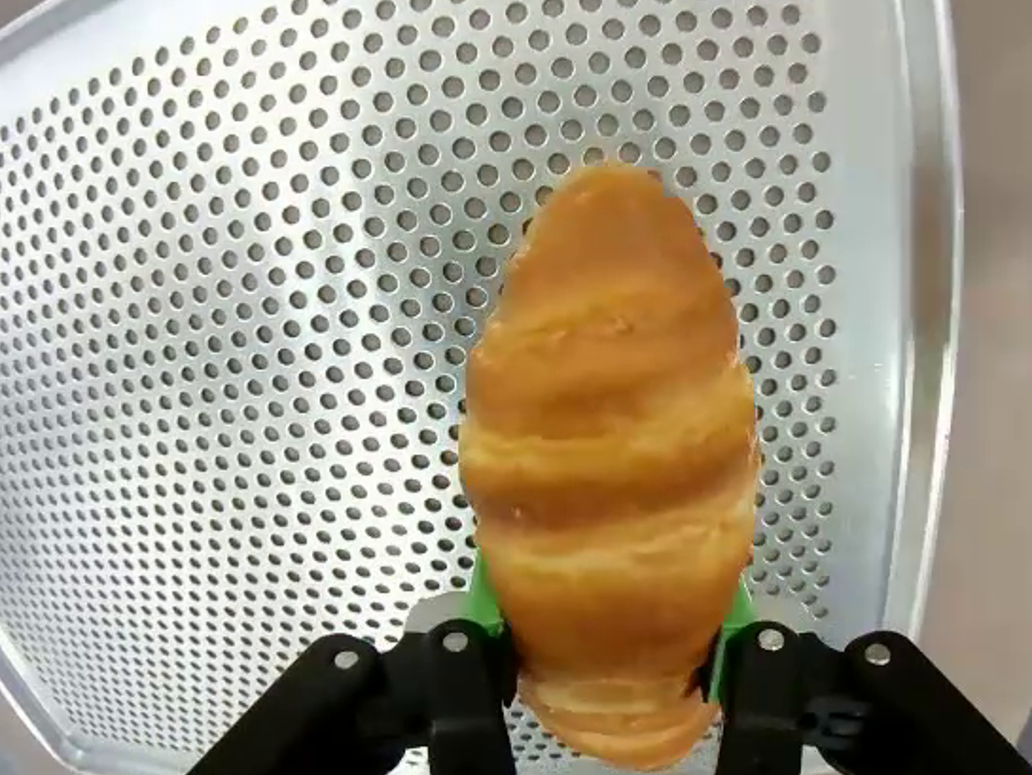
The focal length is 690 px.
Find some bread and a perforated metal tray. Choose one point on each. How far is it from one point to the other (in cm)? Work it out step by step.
Bread: at (608, 444), depth ≈ 10.3 cm
Perforated metal tray: at (288, 131), depth ≈ 14.5 cm
Difference across the image ≈ 10.1 cm
Depth difference = 14.5 - 10.3 = 4.2 cm
Total distance = √(difference across the image² + depth difference²) = √(10.1² + 4.2²) = 10.9 cm
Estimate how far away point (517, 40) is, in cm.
13.9
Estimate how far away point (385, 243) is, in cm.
15.5
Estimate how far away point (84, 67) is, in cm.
13.2
